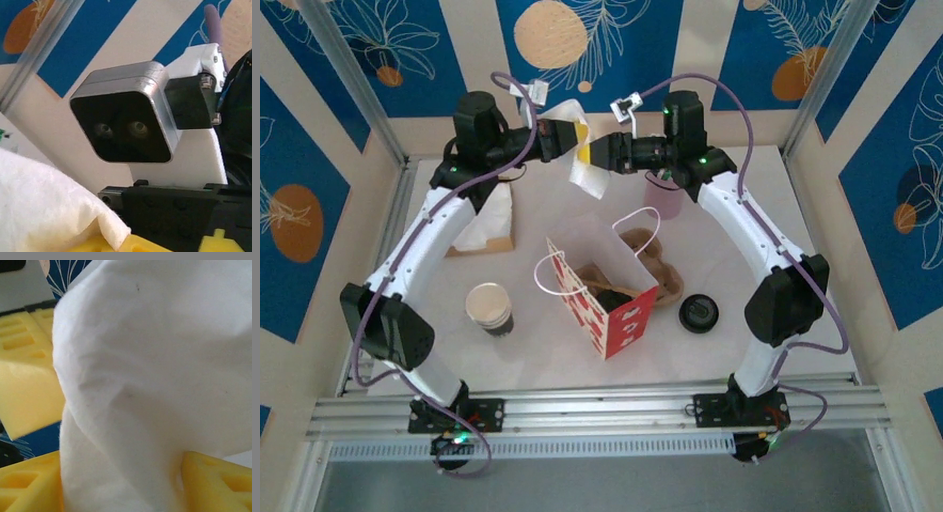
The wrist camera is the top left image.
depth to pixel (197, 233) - 0.144 m
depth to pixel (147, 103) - 0.125 m
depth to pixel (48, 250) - 0.078 m
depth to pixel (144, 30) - 0.706 m
